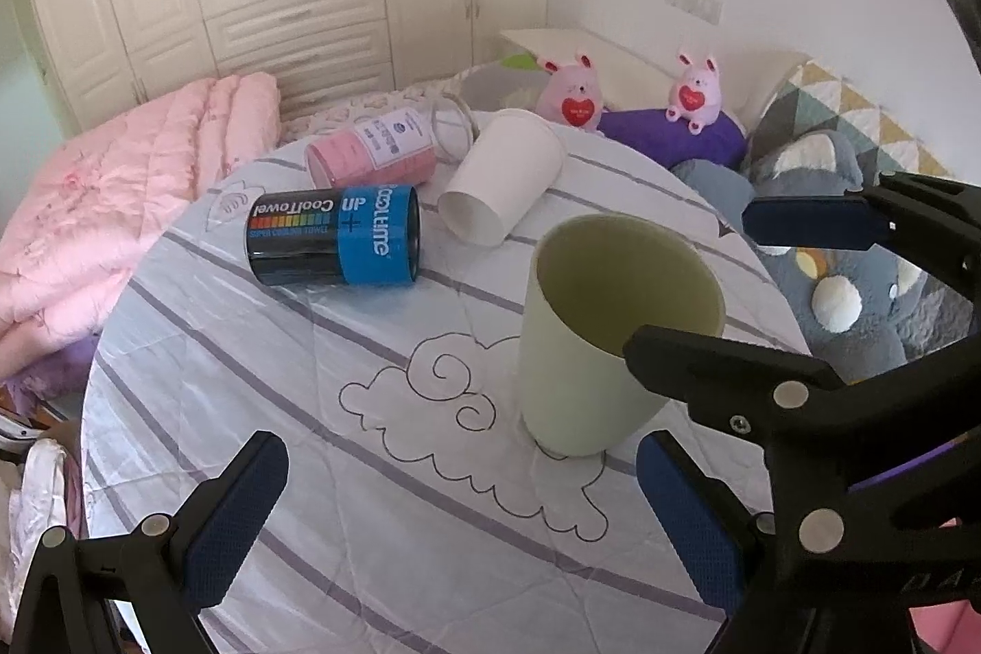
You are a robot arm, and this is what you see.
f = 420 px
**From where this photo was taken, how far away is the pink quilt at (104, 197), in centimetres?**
68.7

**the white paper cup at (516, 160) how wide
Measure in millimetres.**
57

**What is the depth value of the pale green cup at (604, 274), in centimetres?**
18.0

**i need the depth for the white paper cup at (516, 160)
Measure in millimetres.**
277

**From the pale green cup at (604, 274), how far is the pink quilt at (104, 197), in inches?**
41.0

